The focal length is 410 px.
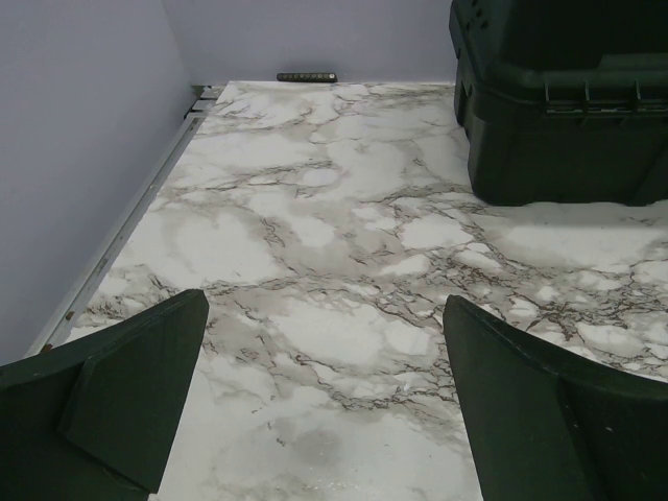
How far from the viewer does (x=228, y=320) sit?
299mm

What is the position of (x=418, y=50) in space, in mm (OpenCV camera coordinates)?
(98, -246, 488)

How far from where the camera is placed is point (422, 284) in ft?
1.02

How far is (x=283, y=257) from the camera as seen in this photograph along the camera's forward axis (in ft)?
1.10

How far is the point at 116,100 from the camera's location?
1.371 ft

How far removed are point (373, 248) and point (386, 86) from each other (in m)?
0.27

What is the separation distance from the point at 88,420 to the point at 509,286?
285mm

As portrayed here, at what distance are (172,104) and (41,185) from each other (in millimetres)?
232

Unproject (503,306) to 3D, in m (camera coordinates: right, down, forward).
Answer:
(0.120, 0.037, 0.293)

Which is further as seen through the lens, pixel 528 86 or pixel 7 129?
pixel 7 129

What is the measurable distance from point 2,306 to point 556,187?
448 mm

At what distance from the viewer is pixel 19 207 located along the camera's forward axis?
0.32 meters

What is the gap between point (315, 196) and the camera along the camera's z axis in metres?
0.38

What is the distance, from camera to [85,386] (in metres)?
0.08

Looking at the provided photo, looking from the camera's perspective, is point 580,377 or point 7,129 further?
point 7,129

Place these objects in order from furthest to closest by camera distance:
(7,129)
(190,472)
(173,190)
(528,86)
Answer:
(173,190)
(7,129)
(528,86)
(190,472)

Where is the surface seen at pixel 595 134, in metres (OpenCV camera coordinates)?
(0.181, -0.085, 0.284)

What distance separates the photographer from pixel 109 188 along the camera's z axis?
0.41 meters

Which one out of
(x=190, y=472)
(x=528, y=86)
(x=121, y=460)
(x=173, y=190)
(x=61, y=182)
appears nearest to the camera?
(x=121, y=460)

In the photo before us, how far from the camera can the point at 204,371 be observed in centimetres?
27.4

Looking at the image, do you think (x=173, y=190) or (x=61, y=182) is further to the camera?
(x=173, y=190)

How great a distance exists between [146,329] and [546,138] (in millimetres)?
291

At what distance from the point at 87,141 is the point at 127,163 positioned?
0.186 ft
